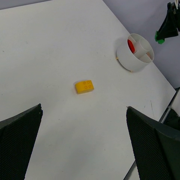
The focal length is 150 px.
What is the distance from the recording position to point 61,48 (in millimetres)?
548

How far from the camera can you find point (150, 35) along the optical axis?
769 mm

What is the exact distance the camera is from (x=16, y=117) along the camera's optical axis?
10.9 cm

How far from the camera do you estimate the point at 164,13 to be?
67.8 centimetres

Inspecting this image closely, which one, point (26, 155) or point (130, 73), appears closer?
point (26, 155)

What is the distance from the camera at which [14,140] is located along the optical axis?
0.095 m

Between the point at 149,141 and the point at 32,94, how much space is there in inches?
15.87

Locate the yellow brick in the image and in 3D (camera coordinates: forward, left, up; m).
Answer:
(84, 86), at (0.486, 0.018, 0.012)

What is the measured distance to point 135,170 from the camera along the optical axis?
49.2cm

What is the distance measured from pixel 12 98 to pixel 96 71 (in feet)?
1.032

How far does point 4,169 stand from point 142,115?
0.332 ft

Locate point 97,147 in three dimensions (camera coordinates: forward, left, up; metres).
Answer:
(0.465, -0.026, -0.185)

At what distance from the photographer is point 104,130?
1.640 ft

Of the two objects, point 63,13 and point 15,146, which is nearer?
point 15,146

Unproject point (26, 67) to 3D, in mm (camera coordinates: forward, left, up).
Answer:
(456, 200, 70)

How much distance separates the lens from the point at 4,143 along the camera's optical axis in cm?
8.4

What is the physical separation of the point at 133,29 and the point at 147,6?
131mm

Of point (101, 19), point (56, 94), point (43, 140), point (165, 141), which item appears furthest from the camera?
point (101, 19)
